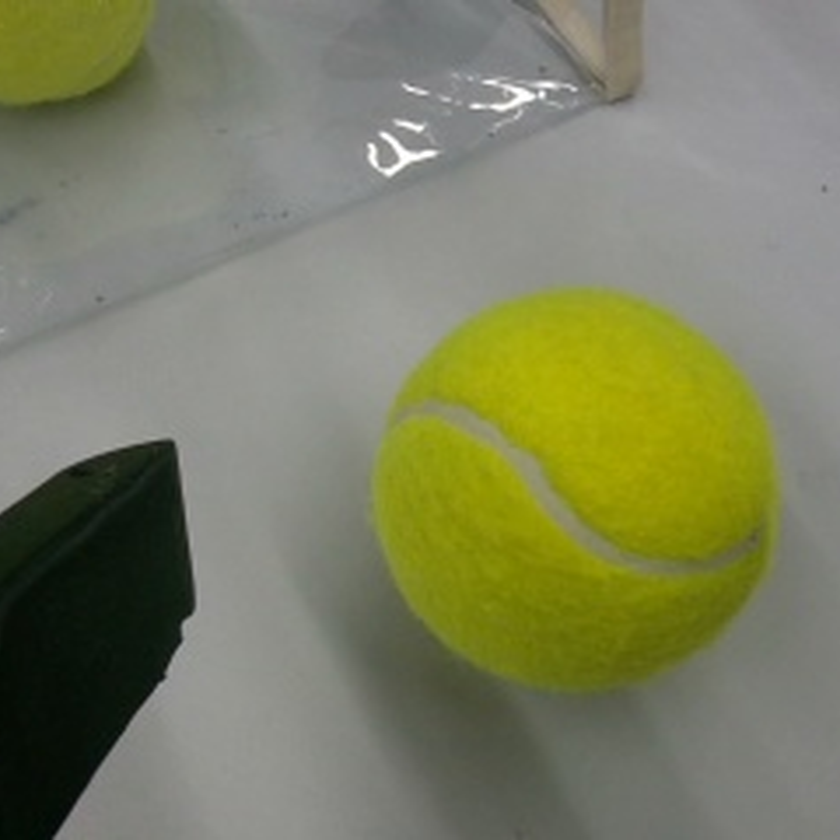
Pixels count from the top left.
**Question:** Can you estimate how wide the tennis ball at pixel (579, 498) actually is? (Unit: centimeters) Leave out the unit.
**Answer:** 5.9

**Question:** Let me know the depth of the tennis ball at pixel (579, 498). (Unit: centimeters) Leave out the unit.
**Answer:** 9.9

